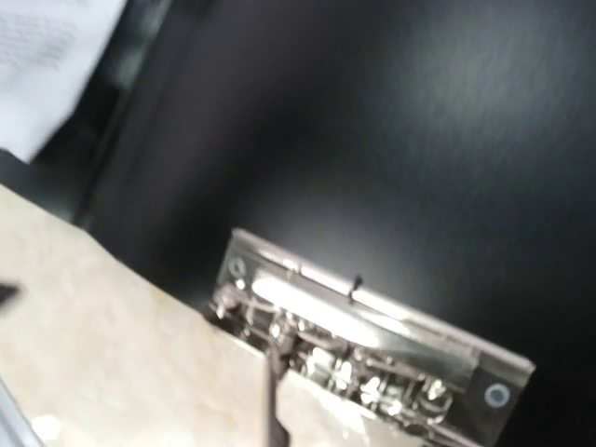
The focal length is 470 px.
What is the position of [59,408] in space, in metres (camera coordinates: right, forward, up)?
(-0.108, 0.197, -0.085)

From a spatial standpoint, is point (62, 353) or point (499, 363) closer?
point (499, 363)

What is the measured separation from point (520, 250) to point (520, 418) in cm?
4.5

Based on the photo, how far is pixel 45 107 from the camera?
0.21m

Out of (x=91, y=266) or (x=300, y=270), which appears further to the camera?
(x=91, y=266)

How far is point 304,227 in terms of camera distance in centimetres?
14.9

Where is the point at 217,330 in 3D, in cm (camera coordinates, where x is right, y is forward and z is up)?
(-2.5, 15.5, -3.5)

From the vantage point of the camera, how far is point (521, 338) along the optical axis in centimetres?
11.6

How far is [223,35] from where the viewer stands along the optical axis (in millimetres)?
177

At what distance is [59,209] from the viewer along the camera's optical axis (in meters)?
0.20

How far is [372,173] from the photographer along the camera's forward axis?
14.1cm

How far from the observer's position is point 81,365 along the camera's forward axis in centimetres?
19.3

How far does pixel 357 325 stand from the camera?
0.13 metres

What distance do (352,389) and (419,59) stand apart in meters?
0.10

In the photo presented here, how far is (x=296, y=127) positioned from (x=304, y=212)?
29 millimetres

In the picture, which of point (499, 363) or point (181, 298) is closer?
point (499, 363)

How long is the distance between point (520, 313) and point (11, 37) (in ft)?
0.92
